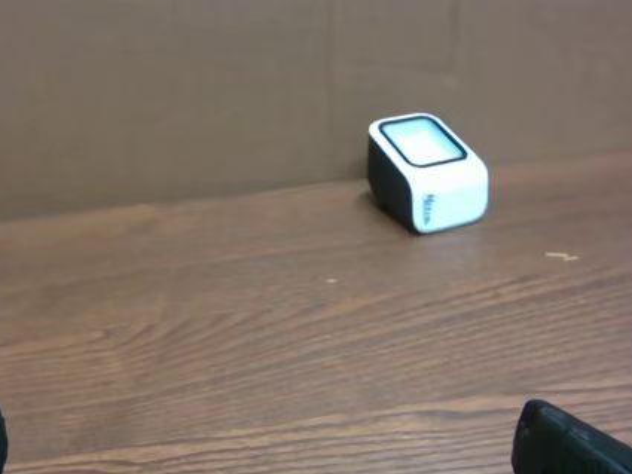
the scanner at (427, 173) lateral offset from jaws: 17.1 cm right
the scanner at (427, 173) axial distance ahead of gripper: 39.0 cm
